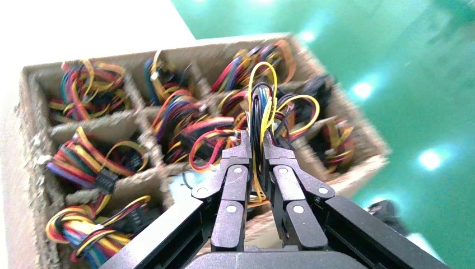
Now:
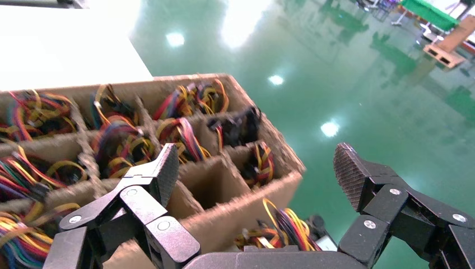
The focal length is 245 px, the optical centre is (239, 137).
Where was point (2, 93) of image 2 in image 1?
[55, 65]
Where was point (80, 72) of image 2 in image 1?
[115, 30]
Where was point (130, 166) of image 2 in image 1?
[195, 148]
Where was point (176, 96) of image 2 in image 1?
[236, 64]
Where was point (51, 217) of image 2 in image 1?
[122, 213]
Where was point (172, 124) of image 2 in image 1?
[233, 97]
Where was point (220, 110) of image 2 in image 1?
[285, 79]
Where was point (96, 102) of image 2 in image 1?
[153, 73]
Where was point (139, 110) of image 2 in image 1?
[196, 81]
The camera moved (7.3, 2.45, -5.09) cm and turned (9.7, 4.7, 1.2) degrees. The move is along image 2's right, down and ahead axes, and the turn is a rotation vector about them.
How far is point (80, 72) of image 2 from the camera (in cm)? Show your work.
Same point in image 1: (115, 30)
Lens distortion: small
With the camera's turn undone = (115, 30) rotated by (-9.7, -4.7, -1.2) degrees = (95, 76)
Parallax in x = 95 − 80 = 15 px
Pixels from centre = 95 − 239 = -144 px
Depth = (focal length × move right − pixels from centre × move ahead) / parallax = (245 × 7.3 − (-144) × (-5.09)) / 15 = (1788.5 − 732.96) / 15 = 1055.54 / 15 = 70.4 cm
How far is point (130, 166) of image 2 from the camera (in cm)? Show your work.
Same point in image 1: (195, 148)
Lens distortion: small
With the camera's turn undone = (195, 148) rotated by (-9.7, -4.7, -1.2) degrees = (173, 192)
Parallax in x = 173 − 130 = 43 px
Pixels from centre = 173 − 239 = -66 px
Depth = (focal length × move right − pixels from centre × move ahead) / parallax = (245 × 7.3 − (-66) × (-5.09)) / 43 = (1788.5 − 335.94) / 43 = 1452.56 / 43 = 33.8 cm
